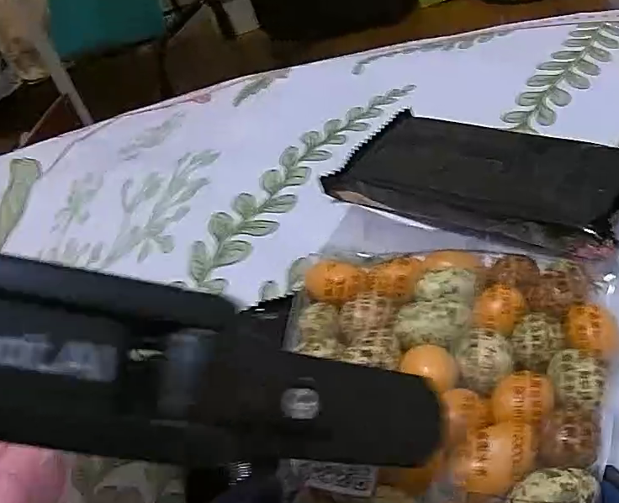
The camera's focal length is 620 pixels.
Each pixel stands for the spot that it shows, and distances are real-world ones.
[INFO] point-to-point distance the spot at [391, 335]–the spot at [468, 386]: 2.8 centimeters
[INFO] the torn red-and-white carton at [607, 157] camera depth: can't see any torn red-and-white carton
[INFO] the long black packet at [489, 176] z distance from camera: 22.0 centimeters
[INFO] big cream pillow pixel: big cream pillow not found
